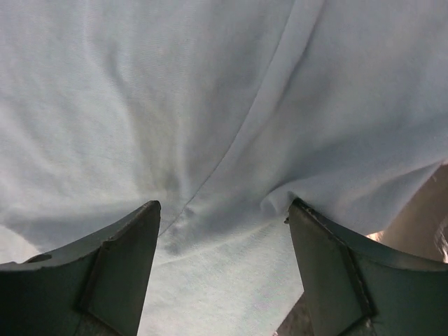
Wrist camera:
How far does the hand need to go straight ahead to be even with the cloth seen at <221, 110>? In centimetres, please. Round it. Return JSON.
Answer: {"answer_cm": 3}
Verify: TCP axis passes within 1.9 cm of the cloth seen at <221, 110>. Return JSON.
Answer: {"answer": false}
